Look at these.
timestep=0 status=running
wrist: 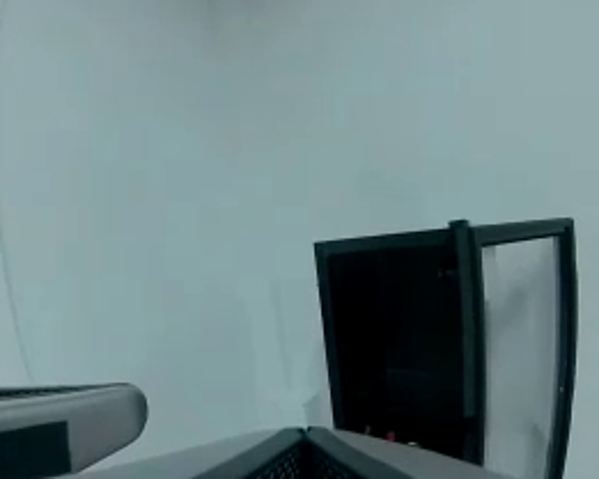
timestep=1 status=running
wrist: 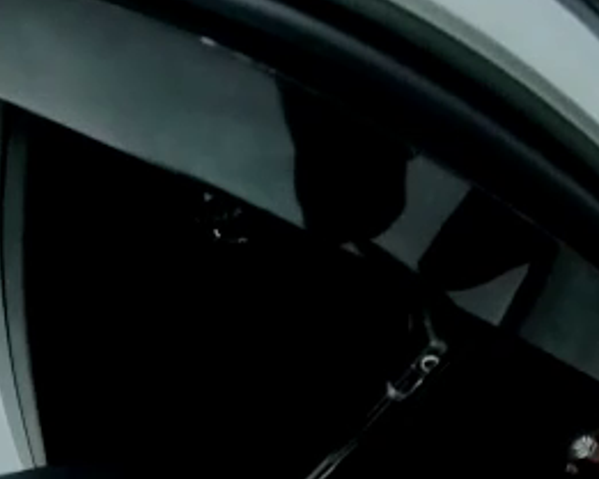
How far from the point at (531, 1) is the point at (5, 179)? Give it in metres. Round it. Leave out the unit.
0.39

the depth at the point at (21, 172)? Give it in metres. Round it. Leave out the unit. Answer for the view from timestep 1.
0.12

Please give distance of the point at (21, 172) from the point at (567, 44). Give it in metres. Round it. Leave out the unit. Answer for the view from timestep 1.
0.41

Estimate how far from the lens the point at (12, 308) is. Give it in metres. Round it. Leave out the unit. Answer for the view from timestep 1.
0.15

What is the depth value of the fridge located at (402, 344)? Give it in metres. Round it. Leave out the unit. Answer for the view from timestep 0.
1.05

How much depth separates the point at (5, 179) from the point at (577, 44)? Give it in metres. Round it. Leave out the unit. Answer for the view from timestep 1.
0.13

